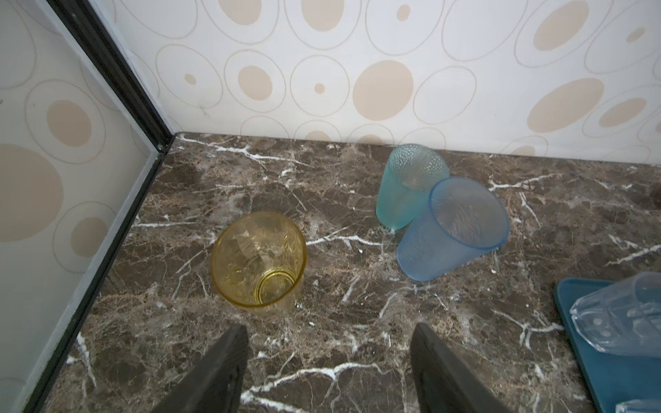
The distance from the fingertips to the frosted tumbler at column 473, row 217 is 0.249 metres.
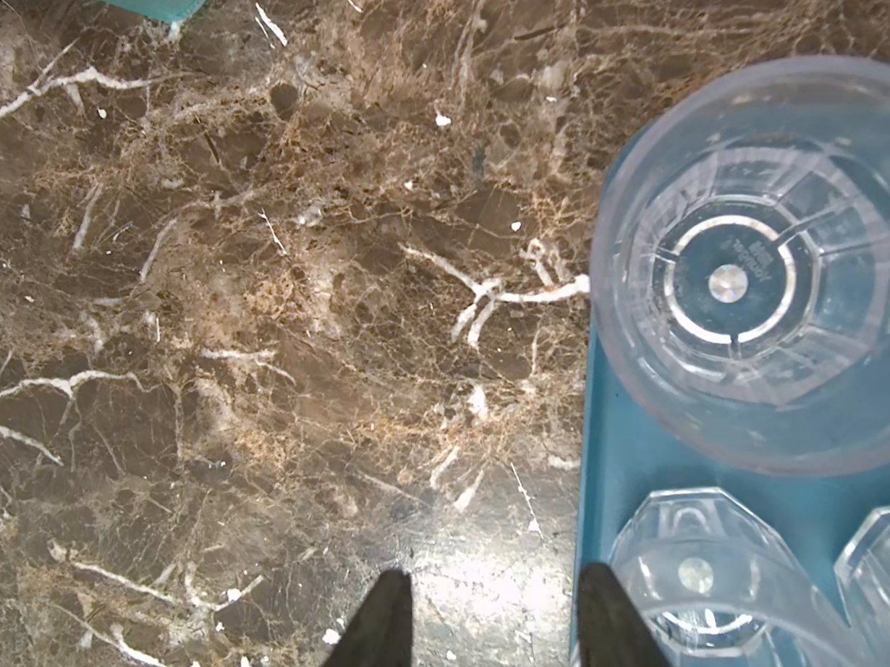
The distance from the fingertips to the frosted tumbler at column 812, row 241 is 0.159 metres.
